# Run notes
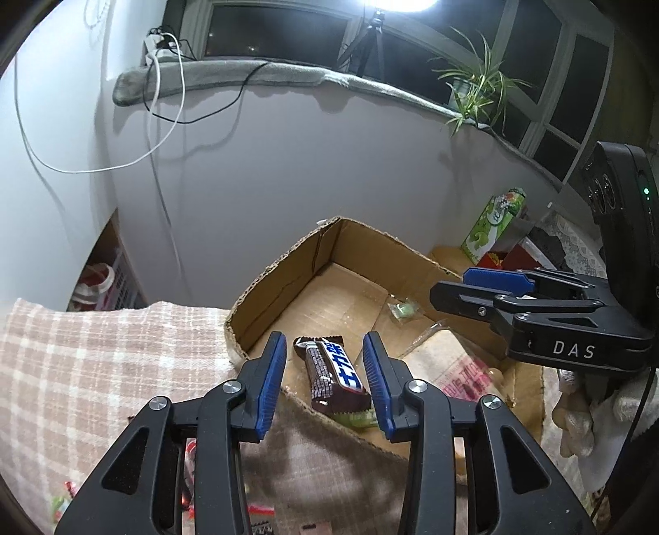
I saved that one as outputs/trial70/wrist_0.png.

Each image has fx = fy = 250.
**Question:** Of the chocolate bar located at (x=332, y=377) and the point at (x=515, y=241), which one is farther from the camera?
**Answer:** The point at (x=515, y=241).

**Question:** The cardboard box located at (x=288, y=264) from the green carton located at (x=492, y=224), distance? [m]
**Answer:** 0.818 m.

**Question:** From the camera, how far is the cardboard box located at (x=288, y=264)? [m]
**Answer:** 0.198 m.

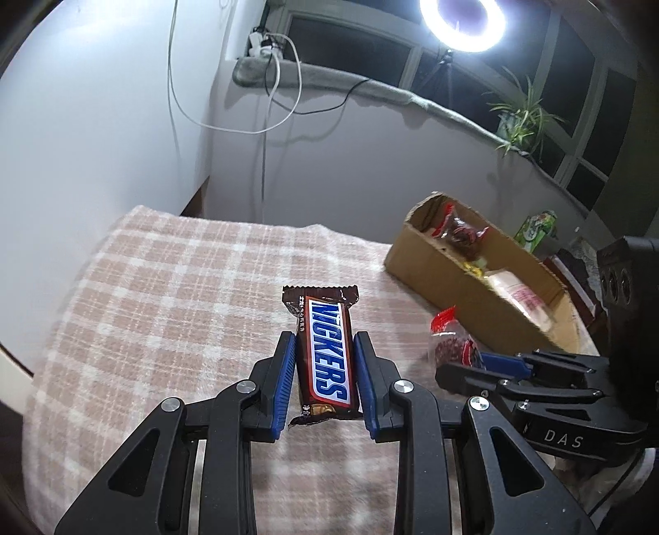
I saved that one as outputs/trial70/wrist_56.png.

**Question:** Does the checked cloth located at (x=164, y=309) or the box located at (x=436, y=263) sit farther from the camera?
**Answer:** The box.

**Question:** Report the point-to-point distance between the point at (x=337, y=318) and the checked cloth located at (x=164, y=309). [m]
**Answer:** 0.147 m.

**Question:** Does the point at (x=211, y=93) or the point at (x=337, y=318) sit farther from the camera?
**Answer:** The point at (x=211, y=93).

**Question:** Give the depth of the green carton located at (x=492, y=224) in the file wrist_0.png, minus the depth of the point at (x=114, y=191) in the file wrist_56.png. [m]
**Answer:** 0.504 m.

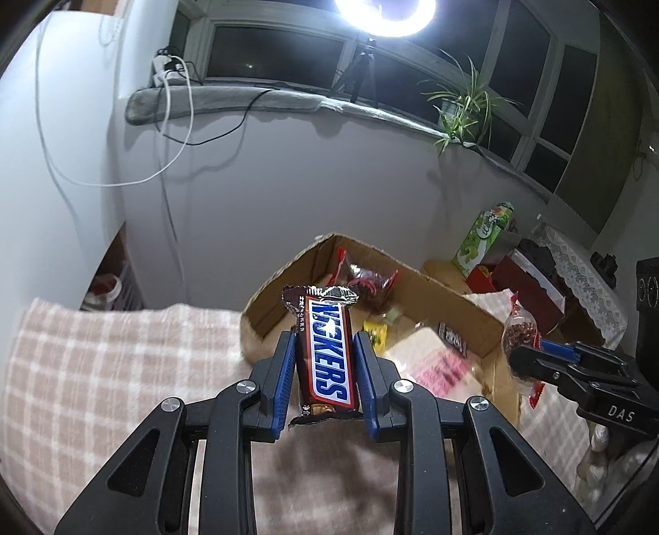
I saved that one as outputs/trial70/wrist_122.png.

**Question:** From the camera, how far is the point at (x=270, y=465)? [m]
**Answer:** 0.153 m.

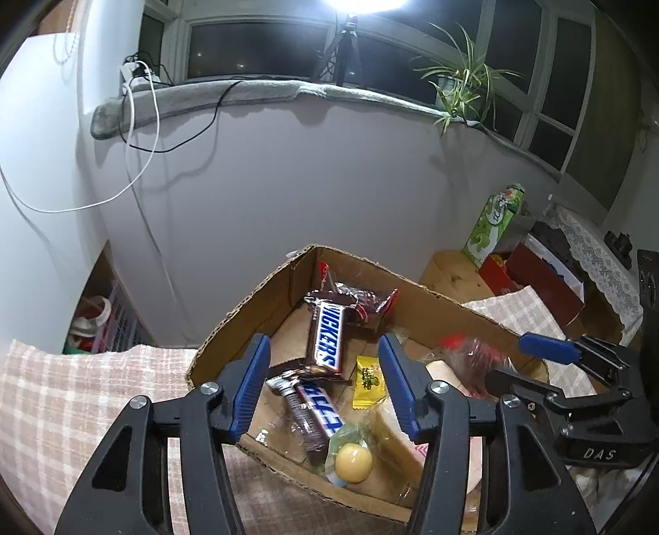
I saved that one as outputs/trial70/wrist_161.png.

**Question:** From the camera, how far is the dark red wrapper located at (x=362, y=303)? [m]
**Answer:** 0.205 m.

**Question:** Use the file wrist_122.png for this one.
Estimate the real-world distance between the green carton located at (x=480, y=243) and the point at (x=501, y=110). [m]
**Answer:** 1.294 m.

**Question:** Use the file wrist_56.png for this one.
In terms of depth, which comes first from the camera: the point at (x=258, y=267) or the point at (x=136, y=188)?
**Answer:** The point at (x=258, y=267).

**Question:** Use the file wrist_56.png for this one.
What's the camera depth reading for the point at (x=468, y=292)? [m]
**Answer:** 0.208 m.

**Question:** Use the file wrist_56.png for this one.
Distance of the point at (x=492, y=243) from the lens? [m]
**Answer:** 0.317 m.

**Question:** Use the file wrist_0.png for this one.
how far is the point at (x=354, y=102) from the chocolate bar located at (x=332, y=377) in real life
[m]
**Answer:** 0.510 m.

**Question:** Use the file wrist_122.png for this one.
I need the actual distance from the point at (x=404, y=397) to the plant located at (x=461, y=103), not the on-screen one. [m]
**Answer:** 0.742 m.

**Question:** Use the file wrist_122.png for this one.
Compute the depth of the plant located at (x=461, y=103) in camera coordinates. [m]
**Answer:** 0.497 m.

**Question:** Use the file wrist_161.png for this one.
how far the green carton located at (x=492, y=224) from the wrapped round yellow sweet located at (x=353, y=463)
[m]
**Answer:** 0.831 m.

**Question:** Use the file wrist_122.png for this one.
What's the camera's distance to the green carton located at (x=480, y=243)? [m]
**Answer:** 0.794 m.

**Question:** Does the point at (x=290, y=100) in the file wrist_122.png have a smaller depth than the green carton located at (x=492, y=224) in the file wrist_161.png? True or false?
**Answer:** True.

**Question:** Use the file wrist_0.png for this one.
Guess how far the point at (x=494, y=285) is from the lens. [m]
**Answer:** 0.161 m.

